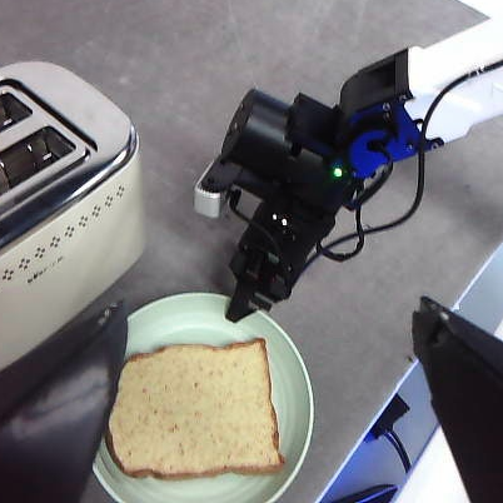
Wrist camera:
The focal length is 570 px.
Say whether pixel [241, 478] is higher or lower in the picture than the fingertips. lower
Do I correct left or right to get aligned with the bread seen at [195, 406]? left
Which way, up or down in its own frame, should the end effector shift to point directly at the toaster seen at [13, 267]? down
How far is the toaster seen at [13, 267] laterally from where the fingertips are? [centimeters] left: 18.4 cm
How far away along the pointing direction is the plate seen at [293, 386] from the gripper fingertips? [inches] 12.3 in
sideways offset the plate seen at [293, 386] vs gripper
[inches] right: 0.8 in
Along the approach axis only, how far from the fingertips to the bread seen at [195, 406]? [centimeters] 28.9 cm
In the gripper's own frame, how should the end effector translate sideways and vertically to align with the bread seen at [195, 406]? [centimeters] left: 6.7 cm and down: 26.8 cm
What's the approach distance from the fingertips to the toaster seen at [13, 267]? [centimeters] 24.9 cm
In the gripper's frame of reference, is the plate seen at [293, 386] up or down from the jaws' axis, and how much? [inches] down: 10.5 in
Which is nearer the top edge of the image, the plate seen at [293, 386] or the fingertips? the fingertips
